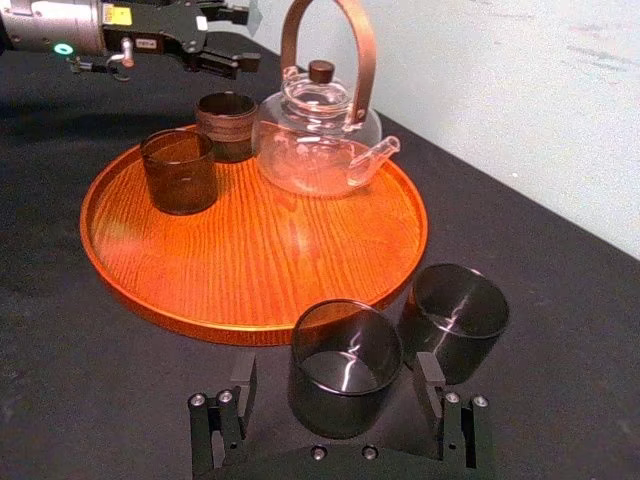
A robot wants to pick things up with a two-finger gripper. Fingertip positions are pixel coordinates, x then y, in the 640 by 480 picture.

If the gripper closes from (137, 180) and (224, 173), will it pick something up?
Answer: Yes

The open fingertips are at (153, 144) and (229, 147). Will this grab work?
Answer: No

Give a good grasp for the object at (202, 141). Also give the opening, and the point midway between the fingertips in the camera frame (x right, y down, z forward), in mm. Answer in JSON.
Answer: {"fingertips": [[134, 178], [226, 168]], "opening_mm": 87, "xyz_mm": [-138, -72, 385]}

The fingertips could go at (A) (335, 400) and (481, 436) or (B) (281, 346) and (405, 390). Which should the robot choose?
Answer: B

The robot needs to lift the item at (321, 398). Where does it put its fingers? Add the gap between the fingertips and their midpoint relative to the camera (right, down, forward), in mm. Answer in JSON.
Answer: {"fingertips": [[276, 348], [410, 384]], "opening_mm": 88, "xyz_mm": [13, 77, 251]}

